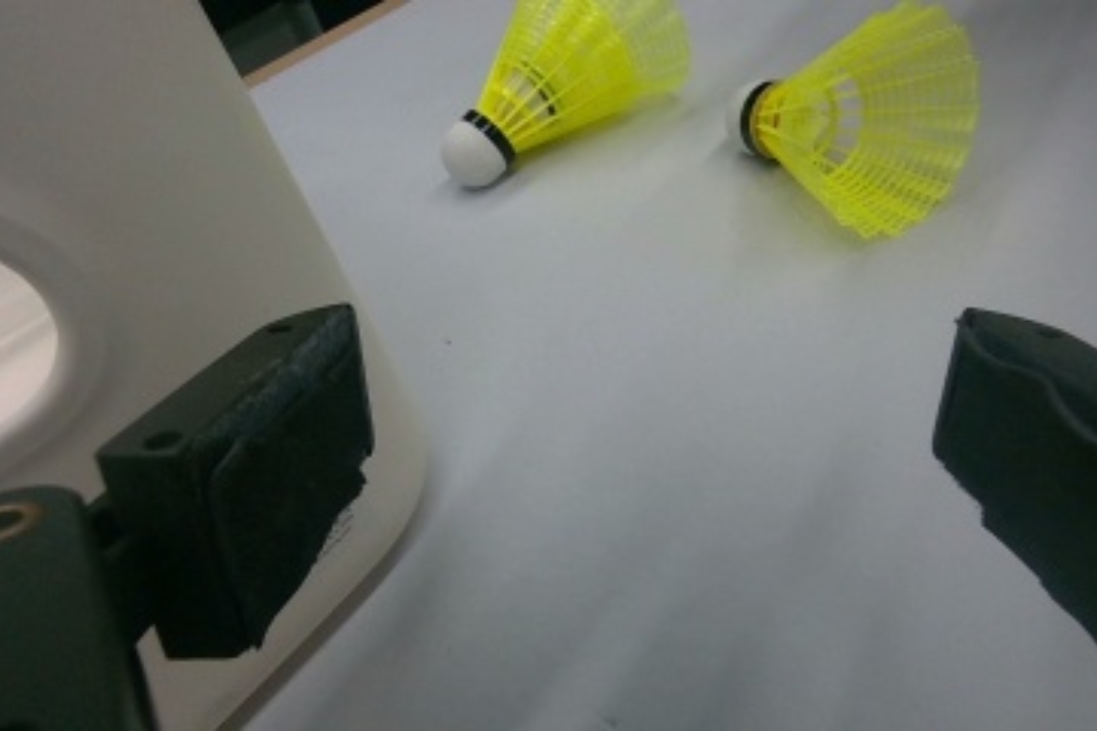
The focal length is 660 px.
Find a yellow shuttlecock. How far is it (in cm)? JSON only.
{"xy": [863, 123], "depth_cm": 21.8}
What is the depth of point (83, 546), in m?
0.059
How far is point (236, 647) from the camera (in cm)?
7.1
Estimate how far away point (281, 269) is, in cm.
12.2
